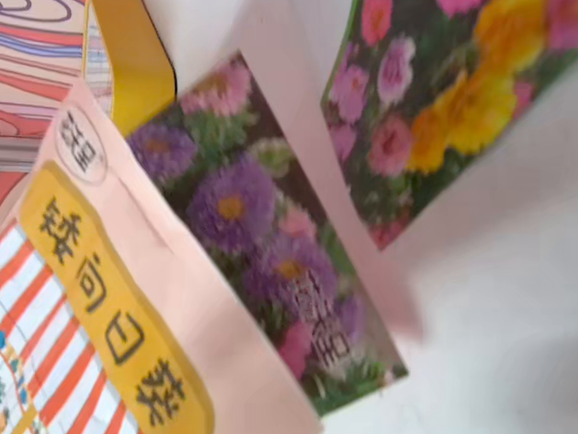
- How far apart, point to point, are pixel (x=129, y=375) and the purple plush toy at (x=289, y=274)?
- I'd need a view that shows the purple plush toy, and this one doesn't.
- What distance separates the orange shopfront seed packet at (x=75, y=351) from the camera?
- 0.133 metres
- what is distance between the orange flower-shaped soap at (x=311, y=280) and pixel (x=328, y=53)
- I can't answer that: there isn't an orange flower-shaped soap in the photo.
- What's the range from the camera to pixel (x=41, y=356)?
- 0.139 metres
